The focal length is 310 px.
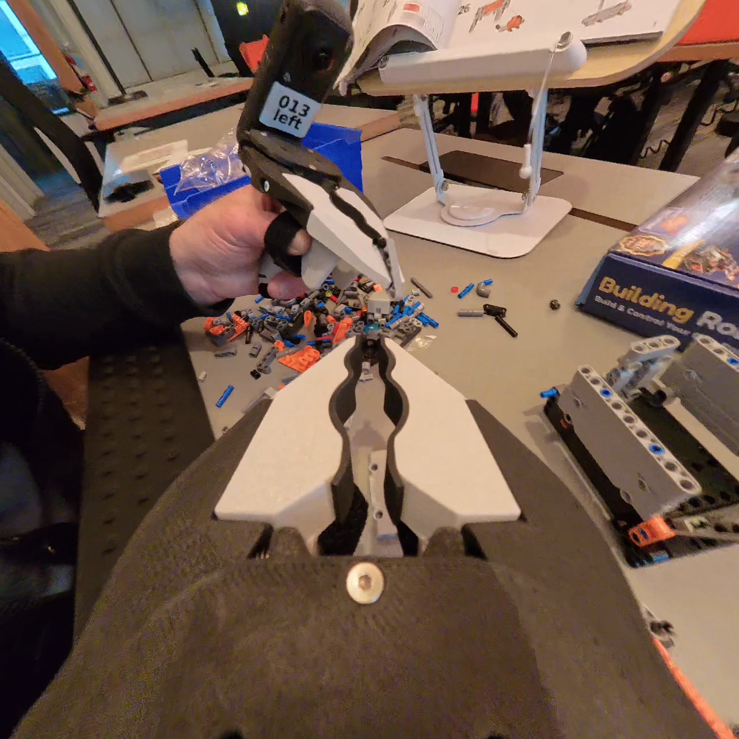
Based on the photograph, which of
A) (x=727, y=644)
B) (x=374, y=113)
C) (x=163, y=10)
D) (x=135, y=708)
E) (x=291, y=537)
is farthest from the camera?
(x=163, y=10)

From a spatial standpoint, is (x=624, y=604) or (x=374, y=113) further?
(x=374, y=113)

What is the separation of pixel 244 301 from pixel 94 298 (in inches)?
5.86

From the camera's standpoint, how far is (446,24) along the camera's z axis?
1.012ft

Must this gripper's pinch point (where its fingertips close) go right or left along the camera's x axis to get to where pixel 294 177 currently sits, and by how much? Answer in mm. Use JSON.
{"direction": "left", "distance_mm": 50}

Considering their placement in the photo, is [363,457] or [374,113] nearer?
[363,457]

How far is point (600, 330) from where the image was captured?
276 millimetres

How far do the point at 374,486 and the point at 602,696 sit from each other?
0.18 m

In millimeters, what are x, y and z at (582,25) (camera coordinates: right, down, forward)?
(172, -278, 250)

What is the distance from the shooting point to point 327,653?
4.2 centimetres

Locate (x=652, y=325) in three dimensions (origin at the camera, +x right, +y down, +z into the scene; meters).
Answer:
(0.229, -0.036, 0.250)

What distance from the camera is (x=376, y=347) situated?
0.459 ft

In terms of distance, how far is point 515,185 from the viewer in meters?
0.49

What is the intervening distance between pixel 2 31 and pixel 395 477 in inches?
264.75

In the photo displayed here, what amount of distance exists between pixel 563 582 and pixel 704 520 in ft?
0.50

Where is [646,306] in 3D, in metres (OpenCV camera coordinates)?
(0.219, -0.050, 0.245)

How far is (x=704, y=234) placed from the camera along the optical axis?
0.24m

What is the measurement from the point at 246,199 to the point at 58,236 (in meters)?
4.25

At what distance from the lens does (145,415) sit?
0.898 ft

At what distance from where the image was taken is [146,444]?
25.2cm

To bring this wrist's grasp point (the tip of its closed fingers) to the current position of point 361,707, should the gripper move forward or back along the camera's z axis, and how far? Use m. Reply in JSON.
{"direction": "back", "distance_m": 0.114}

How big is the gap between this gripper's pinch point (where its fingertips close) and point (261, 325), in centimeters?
24.4

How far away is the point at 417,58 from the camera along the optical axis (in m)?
0.32

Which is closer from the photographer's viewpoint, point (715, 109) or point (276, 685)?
point (276, 685)

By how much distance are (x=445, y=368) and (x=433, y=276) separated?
146mm

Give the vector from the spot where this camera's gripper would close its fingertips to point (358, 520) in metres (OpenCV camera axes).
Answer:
(-0.008, 0.115, 0.052)

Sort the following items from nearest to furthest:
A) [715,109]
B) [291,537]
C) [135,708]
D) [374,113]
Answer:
1. [135,708]
2. [291,537]
3. [374,113]
4. [715,109]
